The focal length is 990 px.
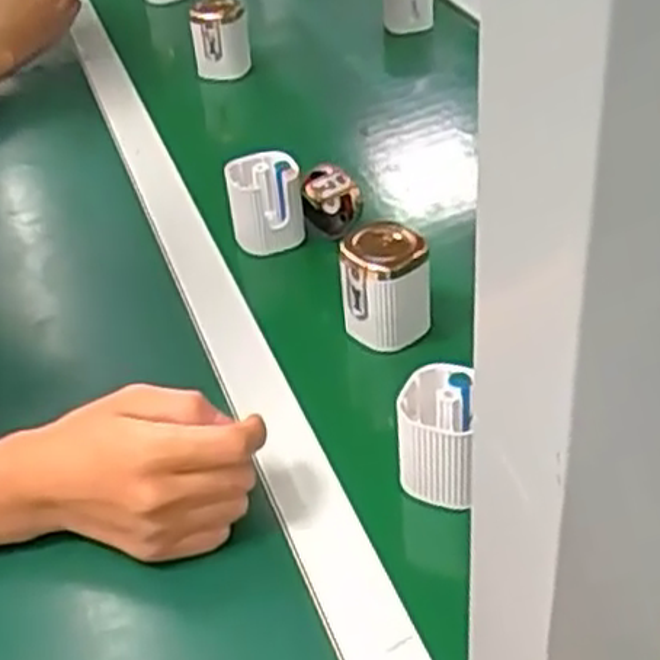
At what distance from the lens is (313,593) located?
0.54m

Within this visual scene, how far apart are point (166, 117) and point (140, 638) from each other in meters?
0.77

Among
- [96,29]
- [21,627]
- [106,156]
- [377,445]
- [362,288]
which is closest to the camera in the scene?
[21,627]

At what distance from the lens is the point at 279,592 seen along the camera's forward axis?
539 millimetres

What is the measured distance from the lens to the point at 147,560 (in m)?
0.56

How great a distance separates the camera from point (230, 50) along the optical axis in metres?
1.11

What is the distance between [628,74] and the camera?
143mm

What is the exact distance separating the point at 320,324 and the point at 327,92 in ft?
1.32

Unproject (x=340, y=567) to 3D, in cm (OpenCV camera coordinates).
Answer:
(0.6, 13.3, 55.4)

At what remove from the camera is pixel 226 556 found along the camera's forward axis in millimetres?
559

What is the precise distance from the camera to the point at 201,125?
117.3 centimetres

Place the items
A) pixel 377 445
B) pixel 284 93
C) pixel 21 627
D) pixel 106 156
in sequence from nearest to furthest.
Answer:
pixel 21 627, pixel 377 445, pixel 106 156, pixel 284 93

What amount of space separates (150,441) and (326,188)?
1.075ft

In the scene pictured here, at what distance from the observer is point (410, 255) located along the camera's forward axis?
26.53 inches

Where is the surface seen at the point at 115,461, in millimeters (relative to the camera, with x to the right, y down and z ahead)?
(-116, 71, 532)

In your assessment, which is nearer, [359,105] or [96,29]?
[359,105]

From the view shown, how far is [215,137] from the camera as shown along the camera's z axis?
118.8 centimetres

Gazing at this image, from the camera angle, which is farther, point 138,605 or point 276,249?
point 276,249

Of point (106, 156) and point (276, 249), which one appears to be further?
point (106, 156)

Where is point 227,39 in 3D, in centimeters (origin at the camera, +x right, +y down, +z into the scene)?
(-11.4, -32.4, 109.9)

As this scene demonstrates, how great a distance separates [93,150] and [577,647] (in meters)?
0.93

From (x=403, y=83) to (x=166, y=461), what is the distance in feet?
2.46
